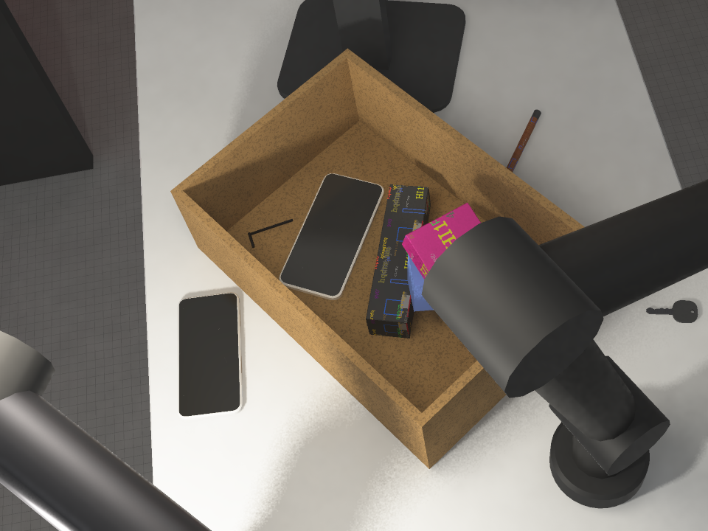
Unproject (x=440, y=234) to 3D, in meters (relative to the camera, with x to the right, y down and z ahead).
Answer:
(0.086, -0.030, 1.059)

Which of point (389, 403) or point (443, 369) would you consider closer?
point (389, 403)

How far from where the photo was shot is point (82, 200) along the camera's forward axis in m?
2.45

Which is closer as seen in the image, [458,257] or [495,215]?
[458,257]

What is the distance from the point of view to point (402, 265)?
1.14 metres

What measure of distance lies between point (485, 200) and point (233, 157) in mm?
280

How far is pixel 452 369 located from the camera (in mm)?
1120

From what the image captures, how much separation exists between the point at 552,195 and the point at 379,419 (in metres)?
0.33

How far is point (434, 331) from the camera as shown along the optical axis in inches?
45.05

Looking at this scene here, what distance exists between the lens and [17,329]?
2302 mm

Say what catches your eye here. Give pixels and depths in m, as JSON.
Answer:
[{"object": "phone", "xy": [209, 357], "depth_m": 1.156}, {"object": "monitor", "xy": [394, 52], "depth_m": 1.331}]

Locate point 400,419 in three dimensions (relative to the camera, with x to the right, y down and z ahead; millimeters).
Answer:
(45, 147, 1016)

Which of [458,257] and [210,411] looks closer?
[458,257]

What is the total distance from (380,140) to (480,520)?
0.47 m

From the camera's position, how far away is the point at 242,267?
111.2cm

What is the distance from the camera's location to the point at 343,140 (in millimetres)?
1283

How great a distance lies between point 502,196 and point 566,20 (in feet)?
1.10

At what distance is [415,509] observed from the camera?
1.05 meters
